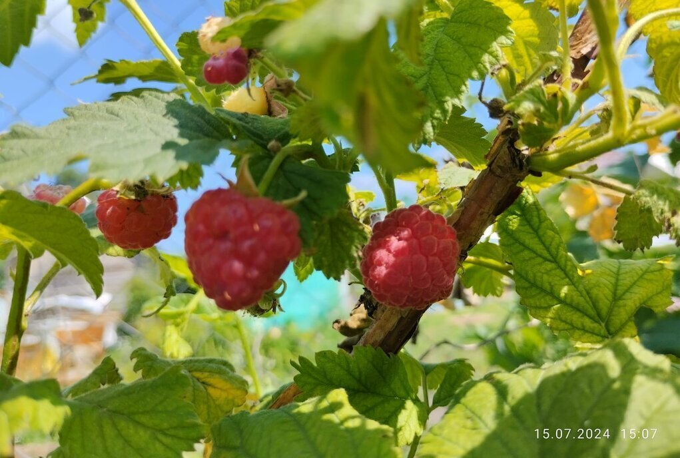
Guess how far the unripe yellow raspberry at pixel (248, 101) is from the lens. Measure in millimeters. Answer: Roughly 244 mm.
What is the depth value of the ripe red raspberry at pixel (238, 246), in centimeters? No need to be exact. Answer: Somewhere near 18 cm.
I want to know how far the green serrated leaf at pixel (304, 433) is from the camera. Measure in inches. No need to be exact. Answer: 8 in from the camera.
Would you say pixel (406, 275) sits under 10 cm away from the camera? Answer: No.
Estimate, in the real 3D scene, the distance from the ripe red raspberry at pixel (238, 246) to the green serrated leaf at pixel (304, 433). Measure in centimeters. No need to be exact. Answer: About 5 cm, straight-line.
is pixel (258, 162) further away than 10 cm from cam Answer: Yes.
